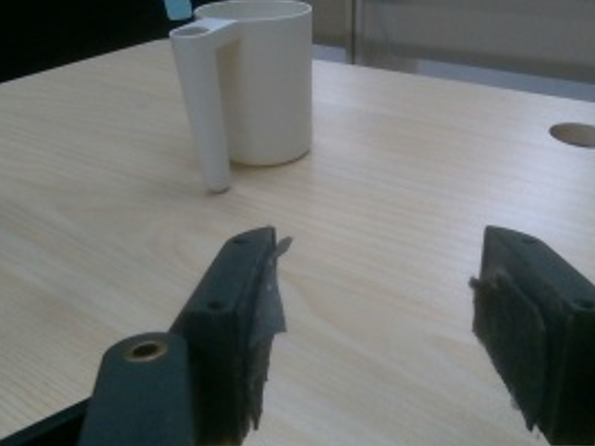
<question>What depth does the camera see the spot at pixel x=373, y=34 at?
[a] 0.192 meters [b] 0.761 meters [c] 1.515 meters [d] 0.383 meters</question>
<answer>c</answer>
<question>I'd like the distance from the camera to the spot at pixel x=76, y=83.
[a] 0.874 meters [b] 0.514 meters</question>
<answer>b</answer>
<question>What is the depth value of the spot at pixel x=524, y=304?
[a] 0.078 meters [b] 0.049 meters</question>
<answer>a</answer>
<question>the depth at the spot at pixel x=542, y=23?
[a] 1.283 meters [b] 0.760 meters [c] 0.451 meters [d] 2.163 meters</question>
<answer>a</answer>
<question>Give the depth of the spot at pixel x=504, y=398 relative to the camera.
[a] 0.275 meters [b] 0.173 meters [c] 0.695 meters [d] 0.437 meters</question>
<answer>b</answer>
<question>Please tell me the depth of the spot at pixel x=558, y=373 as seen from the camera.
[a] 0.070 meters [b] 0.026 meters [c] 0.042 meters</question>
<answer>a</answer>
